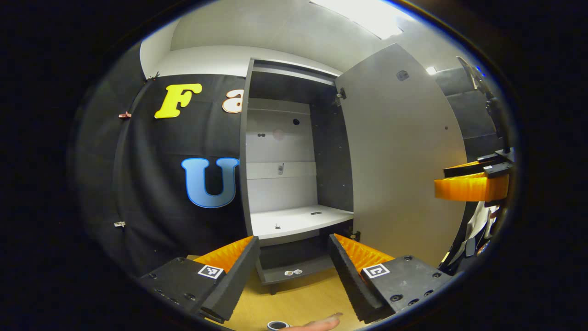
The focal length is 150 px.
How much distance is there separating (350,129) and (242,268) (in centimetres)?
52.0

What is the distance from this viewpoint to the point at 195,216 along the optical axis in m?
0.63

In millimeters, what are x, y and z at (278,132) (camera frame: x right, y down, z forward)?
(-64, -196, 689)

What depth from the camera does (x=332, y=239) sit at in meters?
0.13

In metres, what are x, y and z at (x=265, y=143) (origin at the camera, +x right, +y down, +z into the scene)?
(-0.123, -0.126, 0.660)

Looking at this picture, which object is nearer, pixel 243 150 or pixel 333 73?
pixel 243 150

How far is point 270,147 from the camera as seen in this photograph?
2.189 feet

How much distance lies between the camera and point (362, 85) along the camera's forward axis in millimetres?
382

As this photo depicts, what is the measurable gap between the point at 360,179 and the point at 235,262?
17.73 inches

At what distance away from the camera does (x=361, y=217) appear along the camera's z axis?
1.414 ft

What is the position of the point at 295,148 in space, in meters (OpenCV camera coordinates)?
(0.016, -0.106, 0.710)

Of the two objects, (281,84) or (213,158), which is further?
(213,158)

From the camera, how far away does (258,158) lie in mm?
642

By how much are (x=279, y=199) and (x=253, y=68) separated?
0.63 m

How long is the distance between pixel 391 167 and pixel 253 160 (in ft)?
1.75

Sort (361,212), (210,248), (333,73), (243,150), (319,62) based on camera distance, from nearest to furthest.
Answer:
(243,150) → (361,212) → (333,73) → (210,248) → (319,62)

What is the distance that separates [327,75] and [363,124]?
12.39 inches

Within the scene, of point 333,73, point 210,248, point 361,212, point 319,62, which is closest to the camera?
point 361,212

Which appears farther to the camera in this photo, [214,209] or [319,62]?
[319,62]

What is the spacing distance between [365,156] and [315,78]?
39.7 cm

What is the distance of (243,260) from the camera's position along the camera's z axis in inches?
3.62

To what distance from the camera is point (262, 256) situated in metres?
0.51

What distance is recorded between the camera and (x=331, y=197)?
0.61m
